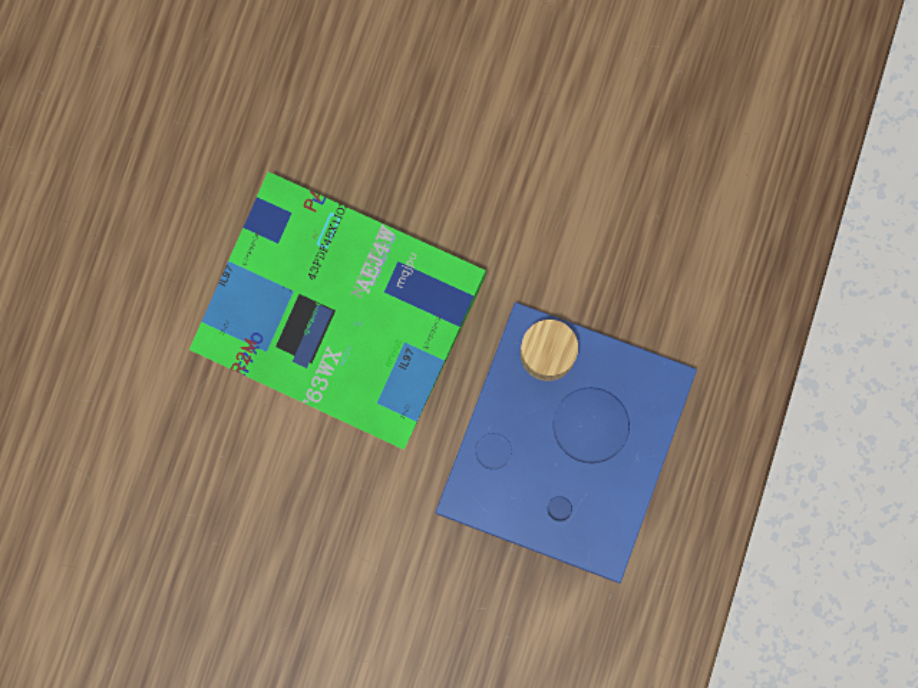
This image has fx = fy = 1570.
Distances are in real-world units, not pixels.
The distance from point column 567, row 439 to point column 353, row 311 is 13.2 cm.
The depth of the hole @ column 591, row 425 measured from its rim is 0.5 cm.
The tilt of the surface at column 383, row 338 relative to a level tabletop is 12 degrees.
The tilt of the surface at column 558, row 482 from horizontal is 0 degrees.
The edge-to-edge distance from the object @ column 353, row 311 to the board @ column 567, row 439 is 2.1 cm.
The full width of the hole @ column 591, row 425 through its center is 4.0 cm.
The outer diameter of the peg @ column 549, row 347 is 2.9 cm.
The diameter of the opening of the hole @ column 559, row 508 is 1.3 cm.
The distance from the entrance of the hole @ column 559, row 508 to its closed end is 0.7 cm.
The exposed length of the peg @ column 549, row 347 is 2.2 cm.
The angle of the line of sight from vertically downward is 9 degrees.
